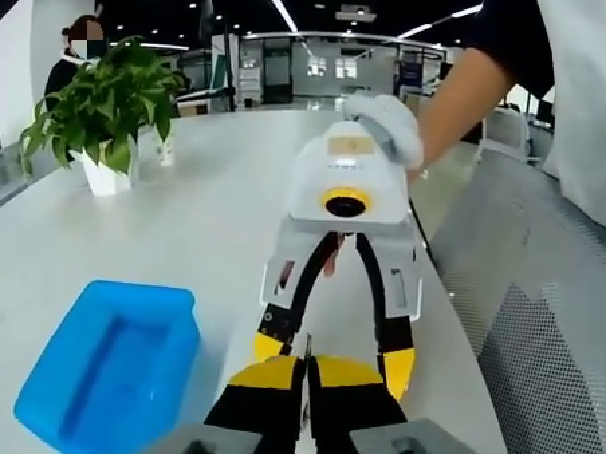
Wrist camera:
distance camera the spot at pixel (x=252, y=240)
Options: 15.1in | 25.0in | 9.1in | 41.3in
15.1in
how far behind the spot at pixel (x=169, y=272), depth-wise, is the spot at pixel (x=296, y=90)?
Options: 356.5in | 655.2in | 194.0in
194.0in
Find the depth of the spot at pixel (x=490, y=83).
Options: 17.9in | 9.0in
9.0in
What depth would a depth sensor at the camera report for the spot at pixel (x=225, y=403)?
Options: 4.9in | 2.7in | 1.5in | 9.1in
2.7in
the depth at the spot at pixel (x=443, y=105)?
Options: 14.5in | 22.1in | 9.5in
9.5in
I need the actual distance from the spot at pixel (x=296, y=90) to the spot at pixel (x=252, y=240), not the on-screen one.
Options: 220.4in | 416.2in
220.4in
